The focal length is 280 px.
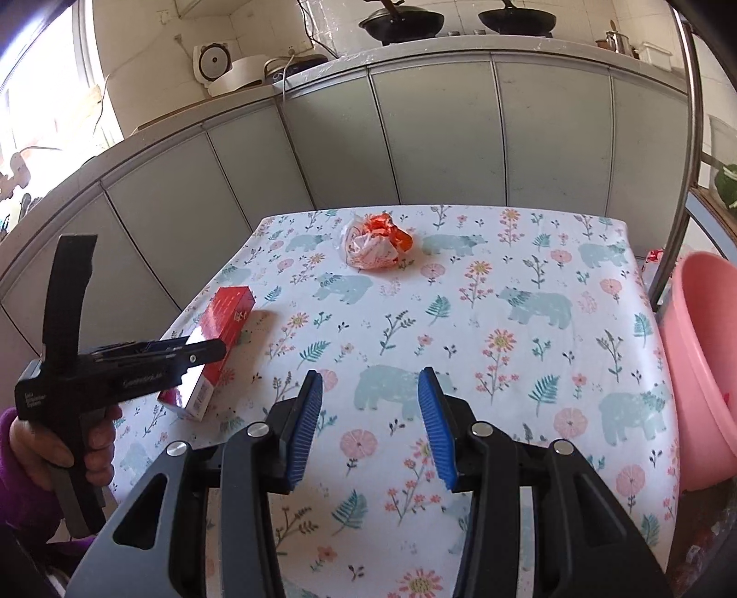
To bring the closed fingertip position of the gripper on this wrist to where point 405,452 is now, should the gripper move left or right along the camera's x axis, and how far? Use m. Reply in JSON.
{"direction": "right", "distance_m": 0.020}

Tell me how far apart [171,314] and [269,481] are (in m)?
0.734

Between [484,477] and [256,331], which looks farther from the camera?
[256,331]

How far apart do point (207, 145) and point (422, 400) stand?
34.30 inches

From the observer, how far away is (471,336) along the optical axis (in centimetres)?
19.8

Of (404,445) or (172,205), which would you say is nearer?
(404,445)

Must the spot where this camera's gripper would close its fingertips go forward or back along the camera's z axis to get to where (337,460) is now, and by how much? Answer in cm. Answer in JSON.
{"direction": "forward", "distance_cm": 2.5}

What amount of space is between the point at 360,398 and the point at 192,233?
0.712 meters

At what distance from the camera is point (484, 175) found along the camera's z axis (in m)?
0.829

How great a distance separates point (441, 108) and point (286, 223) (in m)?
0.674

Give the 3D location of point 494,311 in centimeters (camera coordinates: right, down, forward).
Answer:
(9.8, 0.6, 20.9)

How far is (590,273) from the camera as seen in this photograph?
20.3cm

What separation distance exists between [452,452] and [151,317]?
74.4cm

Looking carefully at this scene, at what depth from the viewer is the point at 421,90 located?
0.688m

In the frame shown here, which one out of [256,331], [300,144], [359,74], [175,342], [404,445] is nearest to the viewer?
[404,445]

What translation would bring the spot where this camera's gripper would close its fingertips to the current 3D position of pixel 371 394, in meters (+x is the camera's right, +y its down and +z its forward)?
(0.000, 0.025, 0.055)

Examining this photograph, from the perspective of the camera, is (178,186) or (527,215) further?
(178,186)

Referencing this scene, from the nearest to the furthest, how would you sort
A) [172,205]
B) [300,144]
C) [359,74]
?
1. [172,205]
2. [359,74]
3. [300,144]

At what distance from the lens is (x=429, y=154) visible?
84.4 cm

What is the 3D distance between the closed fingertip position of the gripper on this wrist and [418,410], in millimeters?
58

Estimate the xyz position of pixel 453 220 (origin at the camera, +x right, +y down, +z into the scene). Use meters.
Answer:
(0.095, -0.094, 0.302)

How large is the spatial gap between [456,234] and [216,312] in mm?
257

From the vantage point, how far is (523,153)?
0.718 metres

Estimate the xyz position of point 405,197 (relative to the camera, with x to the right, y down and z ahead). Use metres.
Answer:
(0.133, -0.395, 0.995)

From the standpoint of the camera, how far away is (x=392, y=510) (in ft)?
0.408

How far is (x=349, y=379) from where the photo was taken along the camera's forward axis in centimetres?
19.7

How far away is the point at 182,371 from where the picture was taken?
5.63 inches
